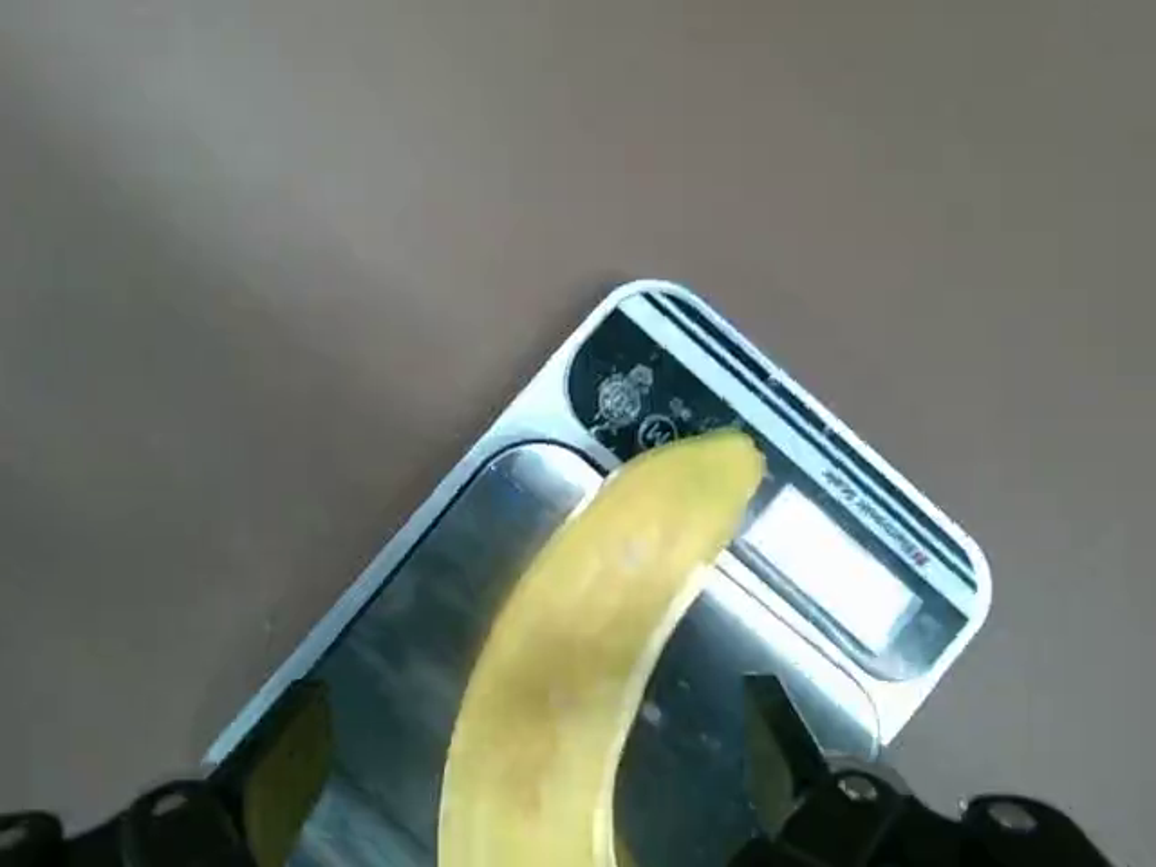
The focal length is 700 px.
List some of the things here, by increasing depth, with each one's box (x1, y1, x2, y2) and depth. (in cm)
yellow banana: [437, 430, 764, 867]; 15.6 cm
silver digital scale: [208, 280, 992, 867]; 20.0 cm

